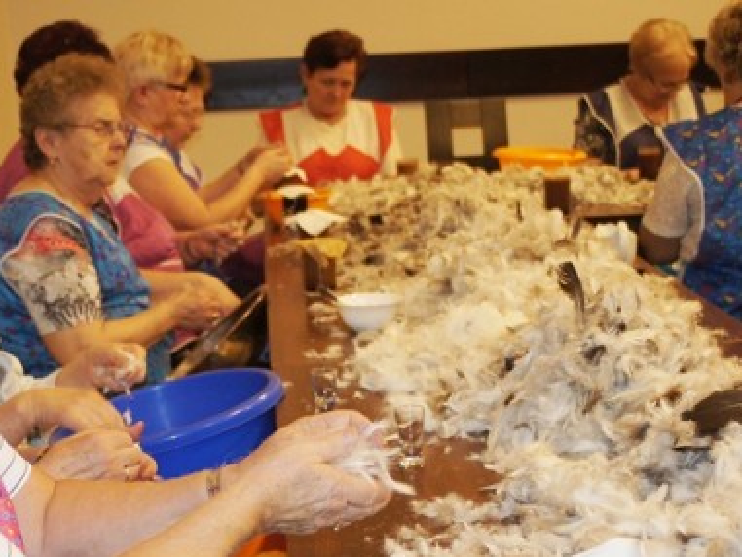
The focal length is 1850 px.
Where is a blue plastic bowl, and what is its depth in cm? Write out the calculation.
Pixel: (205, 417)
Edge pixels: (143, 433), (283, 396)
Apparent span = √((283 − 143)² + (433 − 396)²) = 145 px
True span ≈ 24.1 cm
Distance from the camera = focal length × true span ÷ apparent span = 1850 × 24.1 ÷ 145 = 307.5 cm
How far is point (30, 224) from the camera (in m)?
3.563
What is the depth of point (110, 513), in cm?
256.6
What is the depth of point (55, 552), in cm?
255.8
